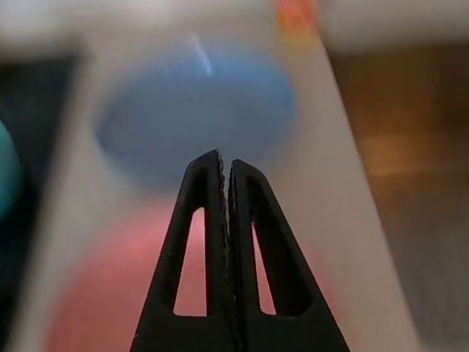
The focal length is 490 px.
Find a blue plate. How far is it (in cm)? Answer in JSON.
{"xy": [196, 107], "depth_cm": 52.7}
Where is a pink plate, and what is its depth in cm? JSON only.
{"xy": [108, 335], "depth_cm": 36.1}
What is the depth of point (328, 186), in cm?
43.1
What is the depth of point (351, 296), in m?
0.36
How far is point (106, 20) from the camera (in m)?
0.69
